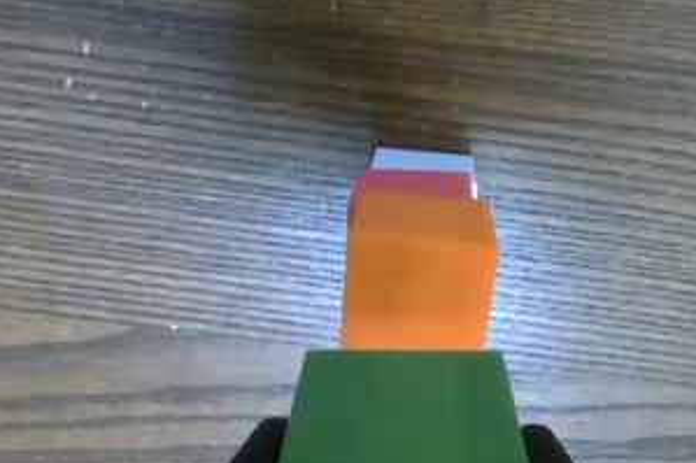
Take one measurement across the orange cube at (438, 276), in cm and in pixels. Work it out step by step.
True size ≈ 2.5 cm
Edges: (348, 268), (492, 281)
Size in pixels = √((492 - 348)² + (281 - 268)²) = 145 px
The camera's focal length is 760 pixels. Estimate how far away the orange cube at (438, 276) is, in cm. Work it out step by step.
Distance = focal length × true size / size in pixels = 760 × 2.5 / 145 = 13.1 cm
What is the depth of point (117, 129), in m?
0.21
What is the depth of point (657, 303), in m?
0.21
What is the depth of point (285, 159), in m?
0.21
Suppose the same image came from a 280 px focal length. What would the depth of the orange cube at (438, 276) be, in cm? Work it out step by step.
Distance = focal length × true size / size in pixels = 280 × 2.5 / 145 = 4.8 cm
